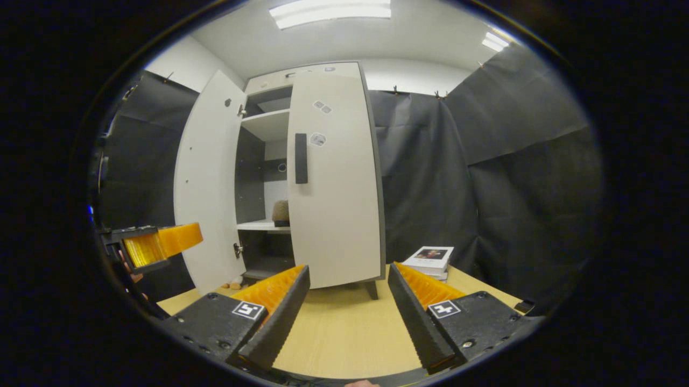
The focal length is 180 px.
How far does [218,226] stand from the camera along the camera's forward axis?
0.407 meters

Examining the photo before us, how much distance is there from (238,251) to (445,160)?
129.4 cm

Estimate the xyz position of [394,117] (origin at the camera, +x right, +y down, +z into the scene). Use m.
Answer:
(0.351, -0.650, 1.068)

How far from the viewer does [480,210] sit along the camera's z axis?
905 millimetres

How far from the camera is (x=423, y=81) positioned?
3.609 ft

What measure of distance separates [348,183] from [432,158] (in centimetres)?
84.6

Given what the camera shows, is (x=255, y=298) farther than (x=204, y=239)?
No

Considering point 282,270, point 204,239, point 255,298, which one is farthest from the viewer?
point 282,270

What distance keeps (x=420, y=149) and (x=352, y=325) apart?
45.82 inches

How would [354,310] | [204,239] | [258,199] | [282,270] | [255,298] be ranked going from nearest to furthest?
[255,298] → [204,239] → [354,310] → [282,270] → [258,199]

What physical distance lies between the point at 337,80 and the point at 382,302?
904 mm

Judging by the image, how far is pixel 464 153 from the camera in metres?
0.963

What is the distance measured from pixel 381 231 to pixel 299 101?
54.6cm

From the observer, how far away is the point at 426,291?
93mm

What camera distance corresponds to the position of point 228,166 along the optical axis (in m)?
0.475

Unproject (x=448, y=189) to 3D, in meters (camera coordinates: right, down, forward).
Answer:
(0.699, -0.065, 1.018)

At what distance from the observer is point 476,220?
0.963 meters

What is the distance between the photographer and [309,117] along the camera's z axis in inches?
18.78

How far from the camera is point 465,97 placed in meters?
0.780

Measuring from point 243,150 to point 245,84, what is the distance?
388 mm

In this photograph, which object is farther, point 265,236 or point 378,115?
point 378,115

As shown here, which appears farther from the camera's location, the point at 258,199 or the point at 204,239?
the point at 258,199

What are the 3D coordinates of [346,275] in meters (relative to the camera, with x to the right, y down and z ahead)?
(0.004, 0.269, 0.478)
